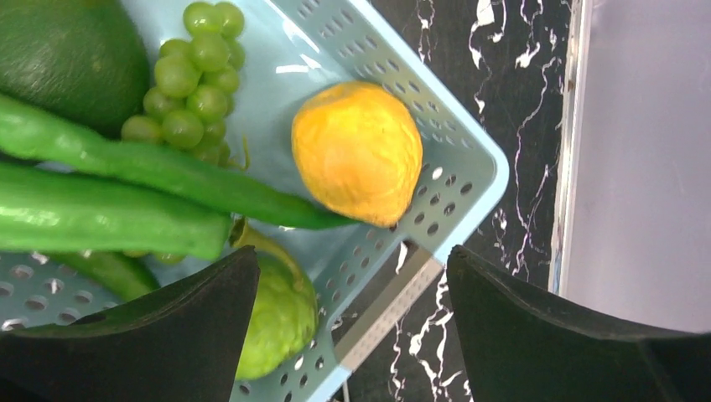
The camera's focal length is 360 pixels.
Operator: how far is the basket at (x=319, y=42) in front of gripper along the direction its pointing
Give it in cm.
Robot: Roughly 13cm.
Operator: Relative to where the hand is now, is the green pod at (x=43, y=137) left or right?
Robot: Left!
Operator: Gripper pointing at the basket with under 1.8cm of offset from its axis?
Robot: no
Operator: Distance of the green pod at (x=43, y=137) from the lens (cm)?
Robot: Approximately 13cm.
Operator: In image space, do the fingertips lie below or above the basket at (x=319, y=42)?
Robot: Below.
